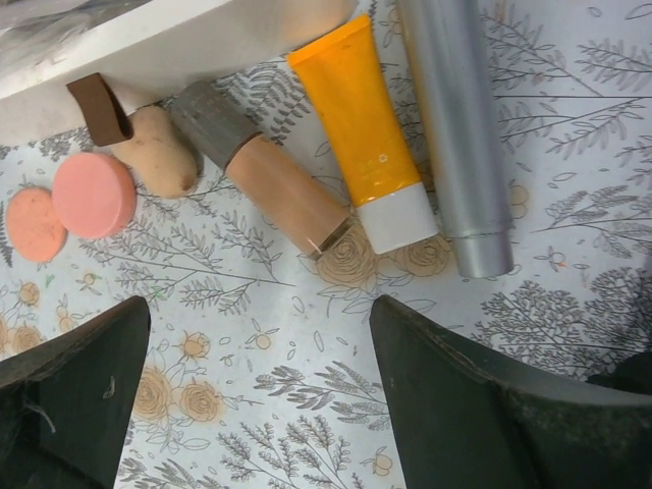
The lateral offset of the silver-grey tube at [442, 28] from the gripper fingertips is 0.080 metres to the right.
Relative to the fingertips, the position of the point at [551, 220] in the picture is higher.
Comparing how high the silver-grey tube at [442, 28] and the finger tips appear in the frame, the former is higher.
